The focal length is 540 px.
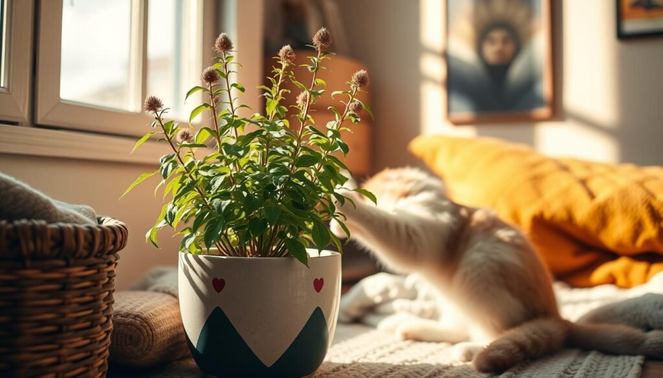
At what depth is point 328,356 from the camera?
1023 millimetres

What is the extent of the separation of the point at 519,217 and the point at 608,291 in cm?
28

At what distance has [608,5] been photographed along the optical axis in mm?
1850

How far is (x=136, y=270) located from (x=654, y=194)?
1302mm

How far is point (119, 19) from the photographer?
135 centimetres

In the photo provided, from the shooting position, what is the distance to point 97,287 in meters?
0.66

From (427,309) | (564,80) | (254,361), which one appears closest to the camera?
(254,361)

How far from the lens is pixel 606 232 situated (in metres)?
1.40

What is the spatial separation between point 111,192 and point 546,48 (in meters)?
1.51

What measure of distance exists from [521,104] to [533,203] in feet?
2.00

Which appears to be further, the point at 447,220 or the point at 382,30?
the point at 382,30

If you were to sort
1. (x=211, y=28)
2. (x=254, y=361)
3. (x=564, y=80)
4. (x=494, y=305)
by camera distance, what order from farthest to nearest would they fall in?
(x=564, y=80), (x=211, y=28), (x=494, y=305), (x=254, y=361)

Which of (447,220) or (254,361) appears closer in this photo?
(254,361)

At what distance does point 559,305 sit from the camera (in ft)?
3.98

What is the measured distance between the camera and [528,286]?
108cm

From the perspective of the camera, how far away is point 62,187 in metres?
1.09

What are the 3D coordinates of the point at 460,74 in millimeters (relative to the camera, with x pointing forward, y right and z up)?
(2035, 483, 430)

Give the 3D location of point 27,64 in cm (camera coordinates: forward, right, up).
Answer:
(104, -58, 24)

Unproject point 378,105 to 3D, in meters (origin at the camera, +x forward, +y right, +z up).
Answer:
(2.19, 0.19, 0.34)

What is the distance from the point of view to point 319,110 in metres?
1.82

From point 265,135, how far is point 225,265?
193 millimetres

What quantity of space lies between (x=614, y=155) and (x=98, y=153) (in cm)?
161

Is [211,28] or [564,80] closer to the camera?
[211,28]
